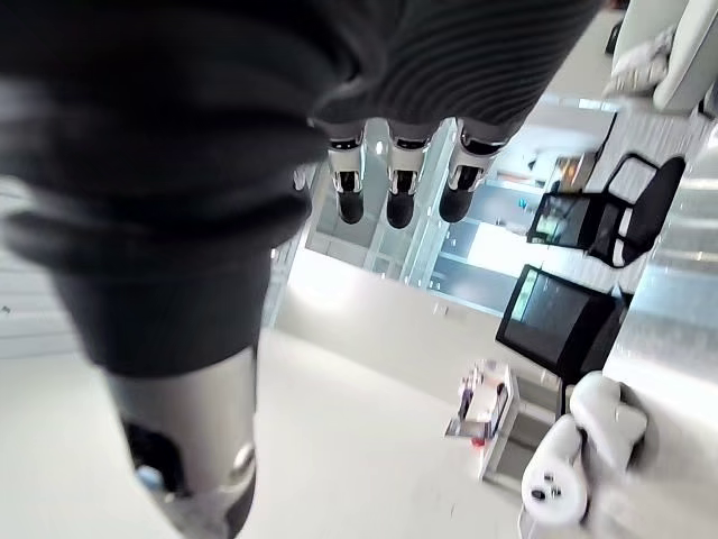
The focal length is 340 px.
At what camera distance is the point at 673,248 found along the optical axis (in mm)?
484

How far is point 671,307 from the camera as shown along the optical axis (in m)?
0.44

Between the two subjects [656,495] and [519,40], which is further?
[656,495]

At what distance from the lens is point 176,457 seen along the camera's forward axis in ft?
0.22

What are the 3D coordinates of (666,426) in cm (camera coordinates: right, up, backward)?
(33.9, -15.4, -35.8)

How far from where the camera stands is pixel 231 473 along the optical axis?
0.243 ft

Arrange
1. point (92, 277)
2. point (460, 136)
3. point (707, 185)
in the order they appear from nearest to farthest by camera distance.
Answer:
point (92, 277)
point (460, 136)
point (707, 185)

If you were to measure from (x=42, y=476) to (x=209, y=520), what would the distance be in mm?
1407

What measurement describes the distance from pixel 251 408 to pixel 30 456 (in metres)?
1.50

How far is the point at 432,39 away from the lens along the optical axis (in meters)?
0.06

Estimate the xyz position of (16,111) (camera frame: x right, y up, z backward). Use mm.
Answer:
(-41, 21, -40)

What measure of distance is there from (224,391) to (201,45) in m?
0.06

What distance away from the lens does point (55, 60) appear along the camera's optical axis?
37 millimetres

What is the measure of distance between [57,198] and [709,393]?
463 millimetres

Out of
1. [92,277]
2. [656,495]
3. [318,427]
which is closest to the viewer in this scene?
[92,277]

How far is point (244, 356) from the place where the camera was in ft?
0.22

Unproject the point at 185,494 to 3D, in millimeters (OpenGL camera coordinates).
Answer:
(-34, -44, -71)

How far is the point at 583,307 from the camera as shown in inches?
58.87

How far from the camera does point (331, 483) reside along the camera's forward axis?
139.7cm

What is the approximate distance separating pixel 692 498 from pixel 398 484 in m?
1.44

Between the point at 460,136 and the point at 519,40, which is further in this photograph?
the point at 460,136

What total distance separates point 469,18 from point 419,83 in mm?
16

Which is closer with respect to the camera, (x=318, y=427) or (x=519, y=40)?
(x=519, y=40)
